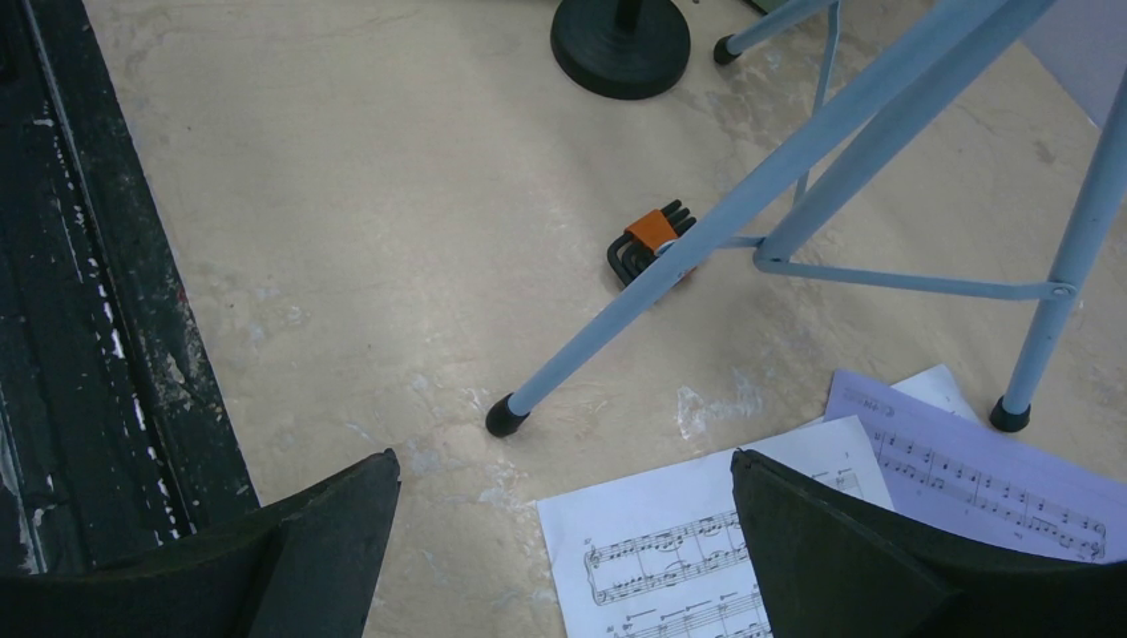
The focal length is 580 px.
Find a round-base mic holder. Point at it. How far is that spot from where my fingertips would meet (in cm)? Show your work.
Where the fingertips would meet: at (564, 468), depth ≈ 14.6 cm
Round-base mic holder: at (621, 47), depth ≈ 43.2 cm
Ahead = object depth - fingertip depth = 43.2 - 14.6 = 28.6 cm
Right of the fingertips ≈ 3.8 cm
Down from the fingertips ≈ -24.6 cm
Total distance = sqrt(ahead^2 + right^2 + down^2) = sqrt(28.6^2 + 3.8^2 + (-24.6)^2) = 37.9 cm
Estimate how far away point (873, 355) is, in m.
0.389
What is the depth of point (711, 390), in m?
0.367
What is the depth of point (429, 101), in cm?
41.5
